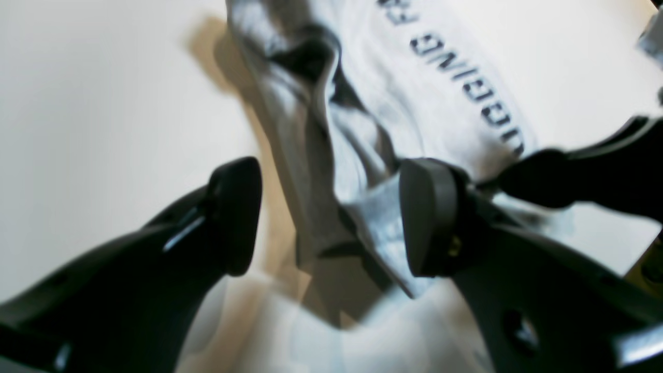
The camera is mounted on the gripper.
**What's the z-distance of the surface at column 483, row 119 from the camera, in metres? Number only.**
0.217

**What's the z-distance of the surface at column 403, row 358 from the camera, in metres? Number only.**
0.168

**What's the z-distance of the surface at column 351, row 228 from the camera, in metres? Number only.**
0.179

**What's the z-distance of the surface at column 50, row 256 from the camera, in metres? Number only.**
0.142

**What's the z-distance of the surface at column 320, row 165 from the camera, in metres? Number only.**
0.187

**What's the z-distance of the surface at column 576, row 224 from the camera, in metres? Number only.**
0.244

